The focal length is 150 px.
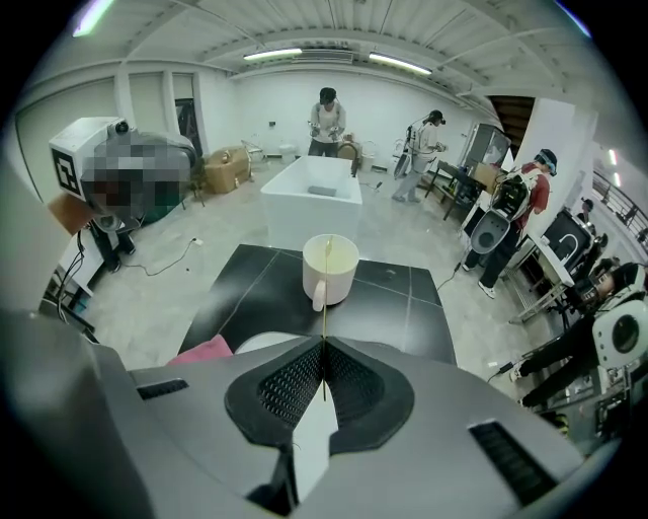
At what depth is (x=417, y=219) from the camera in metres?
2.153

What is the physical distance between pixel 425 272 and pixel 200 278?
154.4 centimetres

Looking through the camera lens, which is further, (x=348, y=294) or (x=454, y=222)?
(x=454, y=222)

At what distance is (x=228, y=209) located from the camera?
185.8 centimetres

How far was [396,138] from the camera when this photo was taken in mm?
3179

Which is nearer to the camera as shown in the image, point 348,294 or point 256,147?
point 348,294

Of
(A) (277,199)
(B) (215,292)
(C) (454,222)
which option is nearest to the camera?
(B) (215,292)

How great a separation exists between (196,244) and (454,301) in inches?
105.33

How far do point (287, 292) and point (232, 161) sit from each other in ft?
9.559

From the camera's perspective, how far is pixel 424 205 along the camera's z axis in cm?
260.4

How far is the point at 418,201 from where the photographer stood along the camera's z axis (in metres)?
2.703

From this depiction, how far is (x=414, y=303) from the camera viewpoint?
0.279m

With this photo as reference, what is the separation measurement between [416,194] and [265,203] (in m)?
3.327

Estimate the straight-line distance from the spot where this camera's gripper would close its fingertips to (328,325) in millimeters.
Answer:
146

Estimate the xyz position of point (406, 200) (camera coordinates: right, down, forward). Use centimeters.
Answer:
(153.1, -117.2, 261.4)

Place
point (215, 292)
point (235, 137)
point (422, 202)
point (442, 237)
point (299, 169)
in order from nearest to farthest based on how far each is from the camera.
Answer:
point (215, 292), point (299, 169), point (442, 237), point (422, 202), point (235, 137)

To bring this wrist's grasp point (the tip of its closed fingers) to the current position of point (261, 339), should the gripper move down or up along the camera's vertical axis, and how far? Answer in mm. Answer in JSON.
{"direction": "down", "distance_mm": 72}

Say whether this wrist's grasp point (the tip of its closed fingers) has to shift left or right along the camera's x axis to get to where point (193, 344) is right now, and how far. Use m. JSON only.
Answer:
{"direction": "left", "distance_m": 0.212}

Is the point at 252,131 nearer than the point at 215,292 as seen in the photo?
No

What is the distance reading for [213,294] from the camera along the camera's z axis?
0.252m

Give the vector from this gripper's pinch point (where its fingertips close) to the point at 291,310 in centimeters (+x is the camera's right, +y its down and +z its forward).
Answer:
(-5.4, 3.2, 14.7)

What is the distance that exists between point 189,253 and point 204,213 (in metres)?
0.846

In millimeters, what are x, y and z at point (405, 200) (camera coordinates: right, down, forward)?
(1482, -1149, 2567)

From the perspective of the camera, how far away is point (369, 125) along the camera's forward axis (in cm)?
305.8

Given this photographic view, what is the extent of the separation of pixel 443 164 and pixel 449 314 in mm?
2891

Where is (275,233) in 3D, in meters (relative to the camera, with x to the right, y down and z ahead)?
(-0.434, -0.239, 1.264)

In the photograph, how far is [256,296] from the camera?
26.3cm
